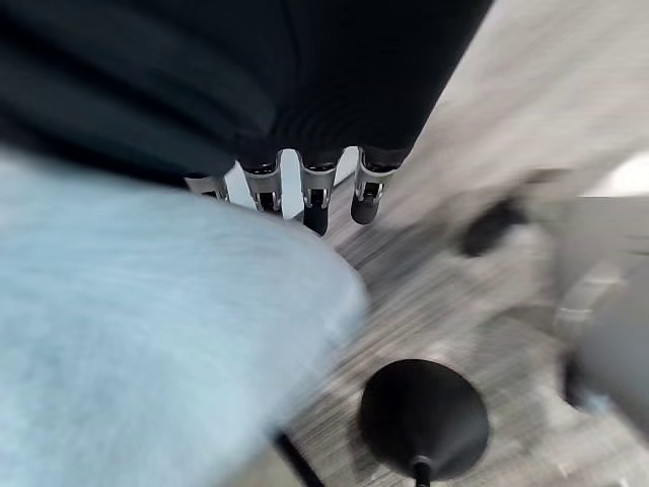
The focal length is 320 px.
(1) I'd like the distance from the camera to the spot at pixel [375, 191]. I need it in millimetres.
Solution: 137 mm, roughly.
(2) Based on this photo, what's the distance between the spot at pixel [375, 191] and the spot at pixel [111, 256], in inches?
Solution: Just about 4.1 in.
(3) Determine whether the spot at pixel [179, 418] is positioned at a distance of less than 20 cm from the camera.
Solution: Yes.
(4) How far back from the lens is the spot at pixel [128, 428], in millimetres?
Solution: I'd say 62 mm.
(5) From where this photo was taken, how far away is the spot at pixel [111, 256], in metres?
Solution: Close to 0.067 m.
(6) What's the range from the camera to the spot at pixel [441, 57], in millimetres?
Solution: Maybe 61 mm.
